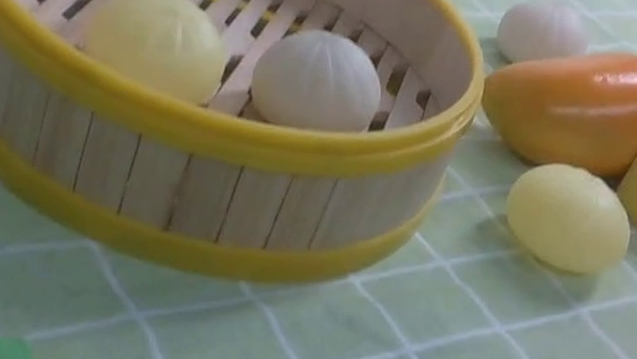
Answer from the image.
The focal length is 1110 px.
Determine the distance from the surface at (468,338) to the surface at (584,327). 0.065 metres
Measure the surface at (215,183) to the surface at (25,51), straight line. 0.079 metres
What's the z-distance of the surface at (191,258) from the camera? 0.404 metres
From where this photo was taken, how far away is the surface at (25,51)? 0.379 metres
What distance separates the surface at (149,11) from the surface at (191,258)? 0.096 metres
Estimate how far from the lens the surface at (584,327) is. 0.480 metres
